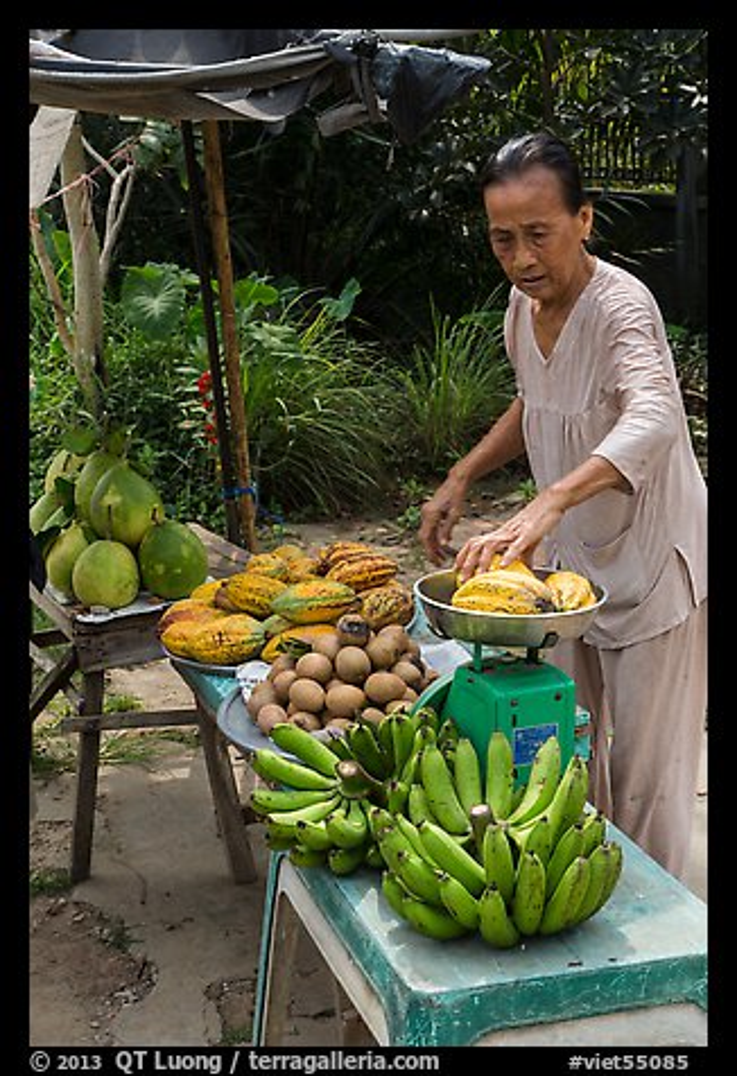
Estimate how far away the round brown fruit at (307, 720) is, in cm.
258.8
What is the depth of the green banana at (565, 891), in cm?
194.9
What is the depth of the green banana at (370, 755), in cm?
235.5
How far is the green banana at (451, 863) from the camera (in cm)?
199.2
